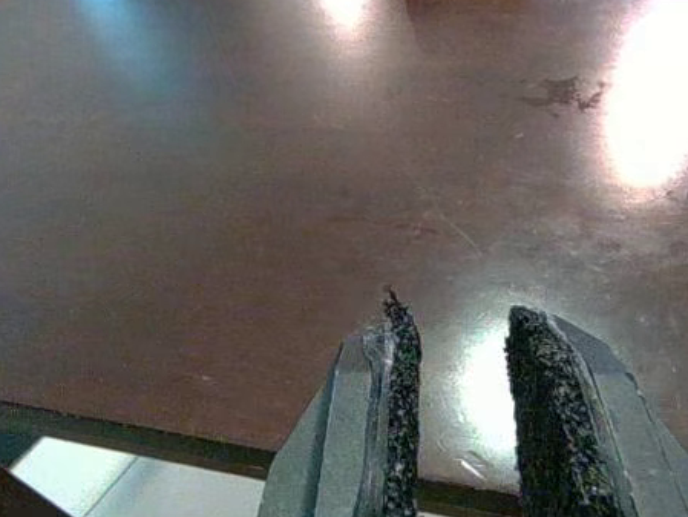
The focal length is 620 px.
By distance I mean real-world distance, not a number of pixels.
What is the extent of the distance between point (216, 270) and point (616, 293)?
15.2 cm

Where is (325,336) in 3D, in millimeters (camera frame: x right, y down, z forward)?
(-7, 27, 220)

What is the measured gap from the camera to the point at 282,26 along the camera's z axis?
40.7cm

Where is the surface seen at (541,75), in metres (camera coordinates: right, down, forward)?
(0.103, -0.096, 0.318)

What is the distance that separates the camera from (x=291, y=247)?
0.256 meters

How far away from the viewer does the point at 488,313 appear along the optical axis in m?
0.213

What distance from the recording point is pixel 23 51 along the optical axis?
0.442 meters

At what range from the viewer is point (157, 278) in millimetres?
258

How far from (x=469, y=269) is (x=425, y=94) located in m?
0.130

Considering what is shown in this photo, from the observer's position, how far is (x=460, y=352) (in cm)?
20.4

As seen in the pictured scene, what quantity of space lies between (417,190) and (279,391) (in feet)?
0.354

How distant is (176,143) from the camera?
328 millimetres

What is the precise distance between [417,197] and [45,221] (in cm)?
17.2

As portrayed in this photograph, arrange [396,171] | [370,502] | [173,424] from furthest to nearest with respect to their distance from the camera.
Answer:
[396,171]
[173,424]
[370,502]

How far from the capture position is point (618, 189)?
0.805 ft

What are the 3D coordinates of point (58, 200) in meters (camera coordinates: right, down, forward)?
(-0.136, -0.028, 0.309)

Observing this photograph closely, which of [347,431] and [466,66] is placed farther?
[466,66]

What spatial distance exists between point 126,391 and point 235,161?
129 millimetres

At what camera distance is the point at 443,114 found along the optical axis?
30.7cm

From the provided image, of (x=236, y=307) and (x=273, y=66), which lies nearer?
(x=236, y=307)

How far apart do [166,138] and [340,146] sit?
9.7 centimetres

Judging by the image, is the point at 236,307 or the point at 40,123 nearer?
the point at 236,307

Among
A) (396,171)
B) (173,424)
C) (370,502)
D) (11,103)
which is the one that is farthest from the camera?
(11,103)
